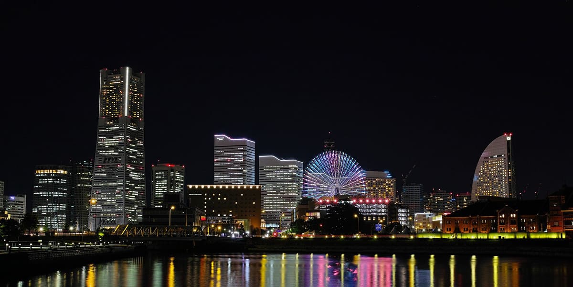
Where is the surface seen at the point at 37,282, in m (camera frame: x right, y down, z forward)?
(-26.17, 14.60, 66.12)

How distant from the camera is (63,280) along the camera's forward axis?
7044 centimetres

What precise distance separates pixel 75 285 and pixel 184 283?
11137mm

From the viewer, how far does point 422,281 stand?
2746 inches

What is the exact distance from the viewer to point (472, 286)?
64438mm

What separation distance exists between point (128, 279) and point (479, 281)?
130ft

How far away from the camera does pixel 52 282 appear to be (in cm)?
6738

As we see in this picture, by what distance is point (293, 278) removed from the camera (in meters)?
73.3

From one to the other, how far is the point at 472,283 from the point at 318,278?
56.5 feet

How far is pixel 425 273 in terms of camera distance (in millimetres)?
79375

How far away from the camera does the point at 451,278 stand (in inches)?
2872

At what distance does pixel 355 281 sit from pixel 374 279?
3812 millimetres

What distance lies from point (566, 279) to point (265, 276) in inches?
1353

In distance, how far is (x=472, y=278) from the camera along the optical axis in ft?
237

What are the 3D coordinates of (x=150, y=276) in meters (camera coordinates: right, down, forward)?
(-16.61, 16.20, 77.06)

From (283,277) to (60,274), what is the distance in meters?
27.2

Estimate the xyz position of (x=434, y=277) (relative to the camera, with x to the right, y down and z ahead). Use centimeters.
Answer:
(1741, 1572, 7425)

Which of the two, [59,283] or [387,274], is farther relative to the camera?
[387,274]

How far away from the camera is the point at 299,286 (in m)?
65.3
